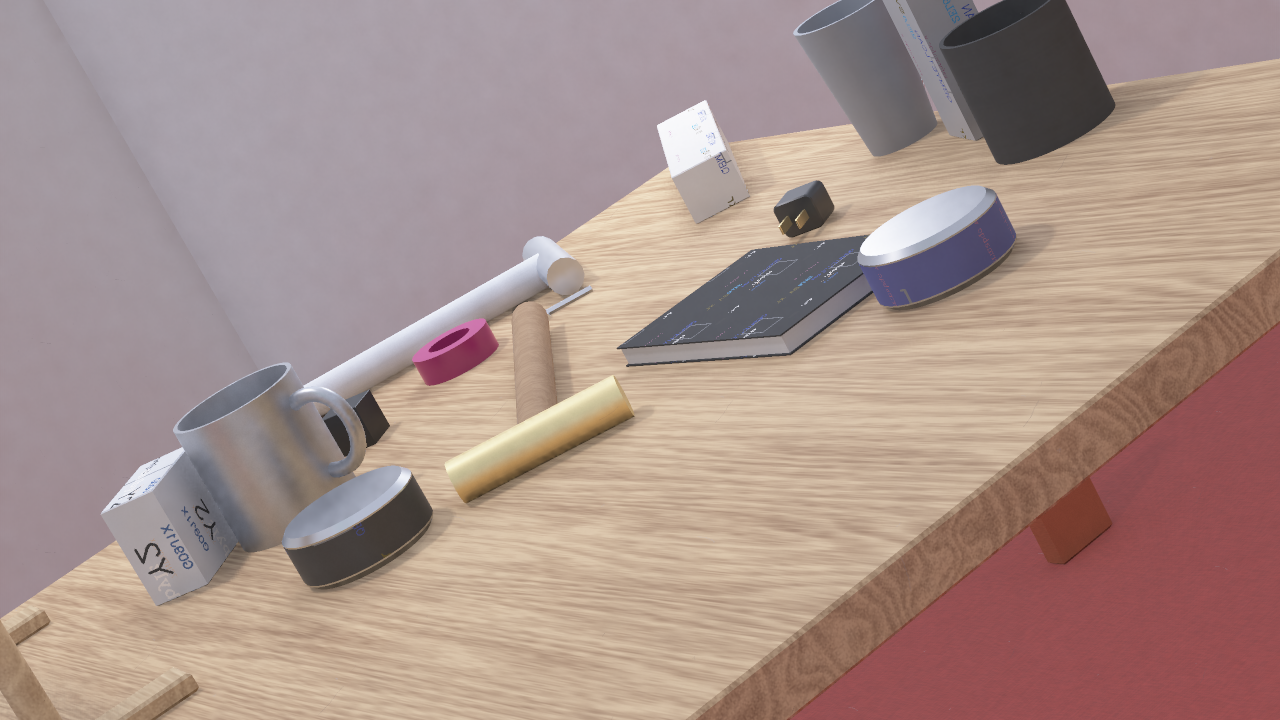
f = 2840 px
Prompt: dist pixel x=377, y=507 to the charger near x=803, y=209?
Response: Best guess: 0.37 meters.

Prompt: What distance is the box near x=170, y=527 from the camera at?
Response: I'd say 1.75 meters.

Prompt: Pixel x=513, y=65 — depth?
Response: Approximately 5.42 meters.

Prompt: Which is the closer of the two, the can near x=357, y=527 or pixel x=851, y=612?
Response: Pixel x=851, y=612 is nearer the lens.

